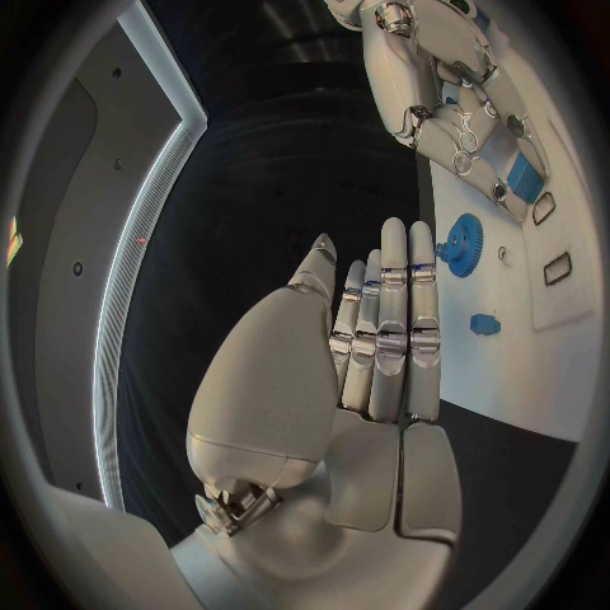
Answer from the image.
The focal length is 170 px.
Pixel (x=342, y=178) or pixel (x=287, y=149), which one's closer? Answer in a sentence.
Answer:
That would be pixel (x=342, y=178).
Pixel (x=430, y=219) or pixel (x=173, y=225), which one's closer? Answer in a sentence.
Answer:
That would be pixel (x=430, y=219).
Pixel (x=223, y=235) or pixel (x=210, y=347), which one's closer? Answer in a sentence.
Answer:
That would be pixel (x=210, y=347).
